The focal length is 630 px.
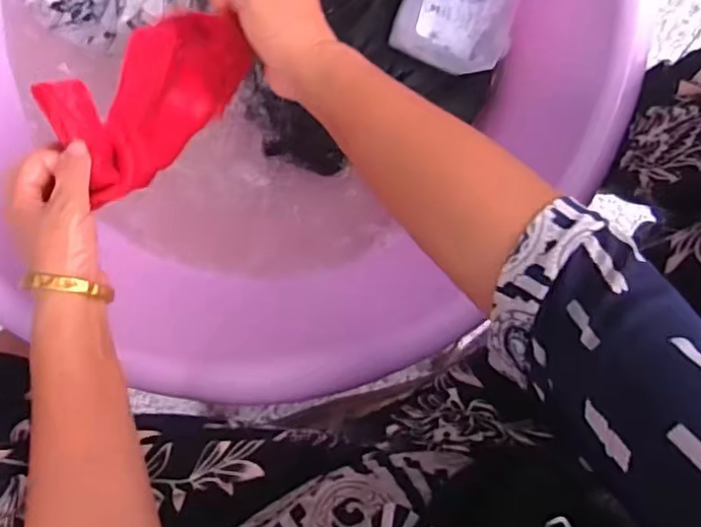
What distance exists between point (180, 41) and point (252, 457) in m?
0.29

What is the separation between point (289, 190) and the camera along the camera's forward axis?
60.3 cm

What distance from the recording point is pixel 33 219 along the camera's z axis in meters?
0.39

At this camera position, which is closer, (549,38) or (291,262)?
(549,38)

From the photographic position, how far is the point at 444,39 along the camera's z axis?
1.870 feet

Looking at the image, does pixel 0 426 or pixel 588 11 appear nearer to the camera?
pixel 0 426

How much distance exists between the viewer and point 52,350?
0.37m

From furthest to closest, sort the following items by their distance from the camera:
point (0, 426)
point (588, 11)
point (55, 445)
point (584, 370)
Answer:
1. point (588, 11)
2. point (0, 426)
3. point (55, 445)
4. point (584, 370)

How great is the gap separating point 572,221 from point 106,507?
29.1 cm

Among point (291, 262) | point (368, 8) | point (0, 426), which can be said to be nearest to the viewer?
point (0, 426)

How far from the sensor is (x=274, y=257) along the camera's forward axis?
2.001ft

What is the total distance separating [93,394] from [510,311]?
24.2 centimetres

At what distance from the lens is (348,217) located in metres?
0.60

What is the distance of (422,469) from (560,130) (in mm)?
275

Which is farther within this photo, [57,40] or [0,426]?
[57,40]

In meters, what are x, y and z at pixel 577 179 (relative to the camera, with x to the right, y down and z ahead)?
(0.165, -0.062, 0.473)

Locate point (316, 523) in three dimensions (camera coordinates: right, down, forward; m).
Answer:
(-0.020, 0.144, 0.364)

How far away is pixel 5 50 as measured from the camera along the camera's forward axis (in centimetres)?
54.8

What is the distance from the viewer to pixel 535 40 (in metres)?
0.53

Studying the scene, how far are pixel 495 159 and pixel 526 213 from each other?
0.04 m

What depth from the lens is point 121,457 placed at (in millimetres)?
370

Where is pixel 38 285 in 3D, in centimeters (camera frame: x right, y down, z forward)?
(-19.1, 1.4, 37.7)

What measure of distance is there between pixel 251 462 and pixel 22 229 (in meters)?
0.21
